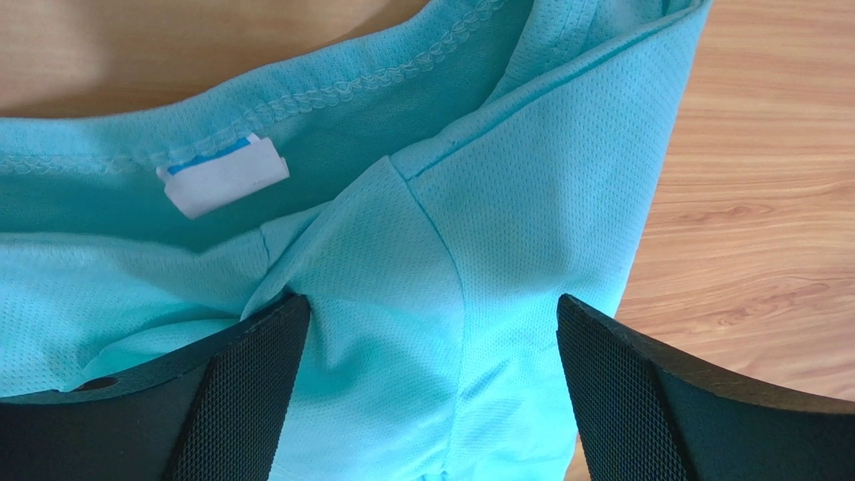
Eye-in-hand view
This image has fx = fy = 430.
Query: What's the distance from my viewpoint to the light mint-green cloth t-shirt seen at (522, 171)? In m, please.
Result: 0.124
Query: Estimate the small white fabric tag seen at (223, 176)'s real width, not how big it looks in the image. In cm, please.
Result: 1.3
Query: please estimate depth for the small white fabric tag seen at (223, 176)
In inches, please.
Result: 4.3
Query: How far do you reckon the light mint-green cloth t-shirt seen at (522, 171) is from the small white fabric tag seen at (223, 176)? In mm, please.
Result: 81
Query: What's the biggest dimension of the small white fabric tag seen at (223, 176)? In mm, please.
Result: 30
